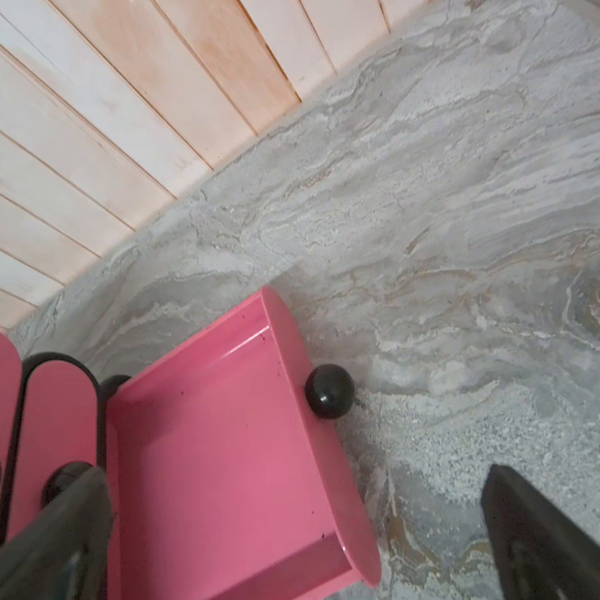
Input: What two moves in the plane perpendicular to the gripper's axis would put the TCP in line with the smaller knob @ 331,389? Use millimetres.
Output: right 16; down 83
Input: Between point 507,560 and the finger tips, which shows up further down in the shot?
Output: point 507,560
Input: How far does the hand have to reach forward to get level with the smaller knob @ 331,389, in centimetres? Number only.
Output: 12.2
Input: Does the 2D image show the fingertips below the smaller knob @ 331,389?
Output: yes
